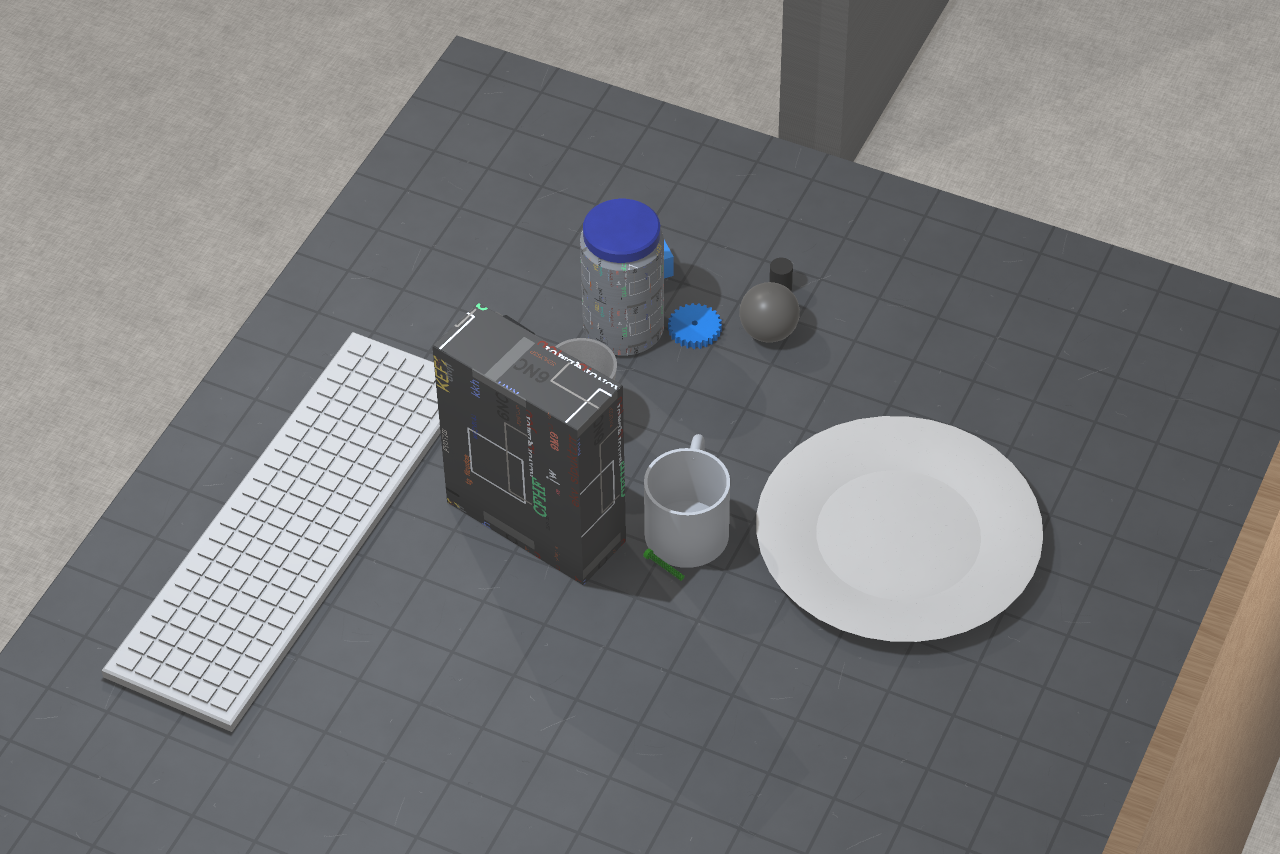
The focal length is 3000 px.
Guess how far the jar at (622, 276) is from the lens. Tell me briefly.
I'd say 9.0 feet.
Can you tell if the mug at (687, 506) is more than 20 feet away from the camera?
no
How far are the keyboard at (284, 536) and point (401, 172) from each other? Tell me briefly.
1.6 feet
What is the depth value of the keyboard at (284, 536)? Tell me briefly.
About 8.8 feet.
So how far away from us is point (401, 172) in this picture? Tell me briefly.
Looks like 9.8 feet.
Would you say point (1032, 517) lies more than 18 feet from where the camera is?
no
